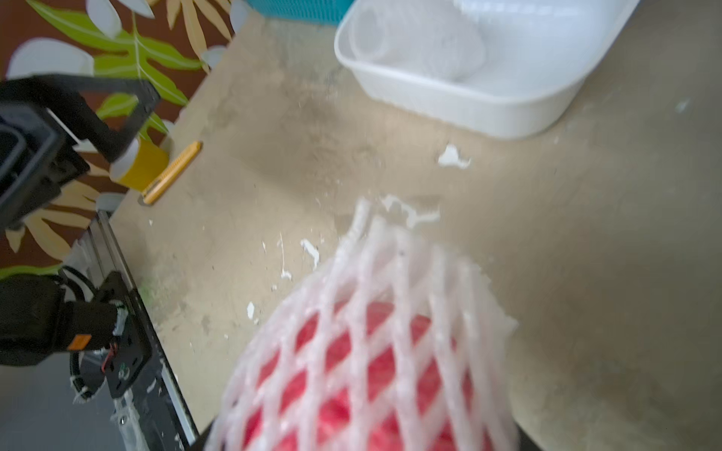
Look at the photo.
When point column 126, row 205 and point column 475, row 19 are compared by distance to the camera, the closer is point column 475, row 19.
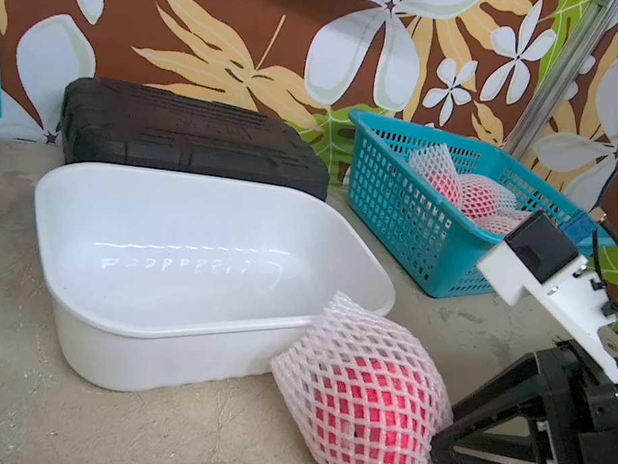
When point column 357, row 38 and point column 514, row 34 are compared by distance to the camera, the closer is point column 357, row 38.
